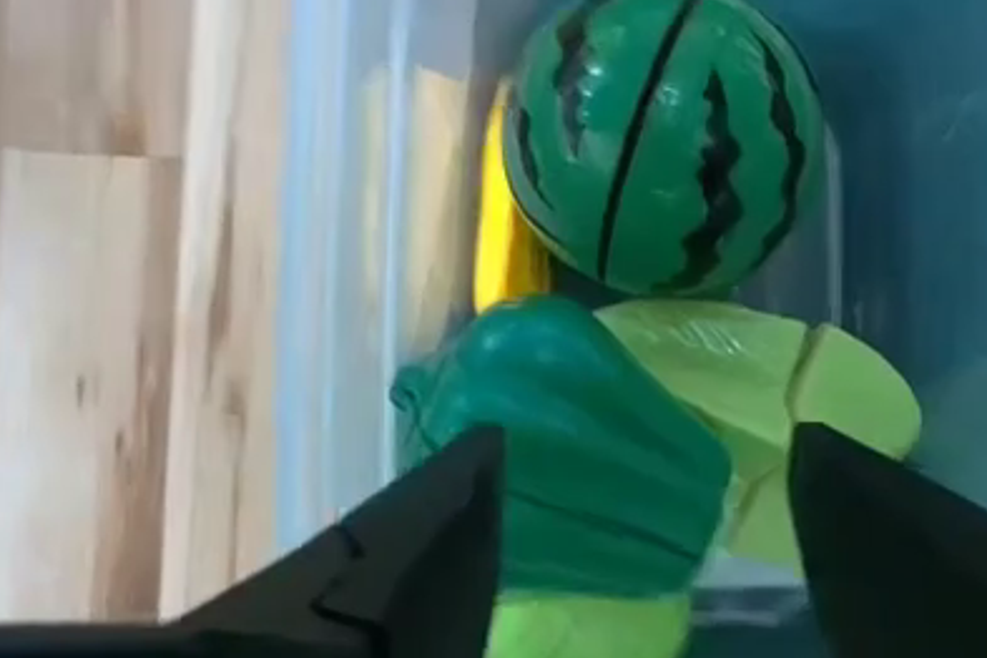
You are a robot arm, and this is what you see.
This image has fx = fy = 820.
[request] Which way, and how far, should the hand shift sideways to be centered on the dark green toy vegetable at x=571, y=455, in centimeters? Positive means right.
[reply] -1.3
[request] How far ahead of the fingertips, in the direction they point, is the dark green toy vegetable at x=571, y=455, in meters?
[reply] 0.011
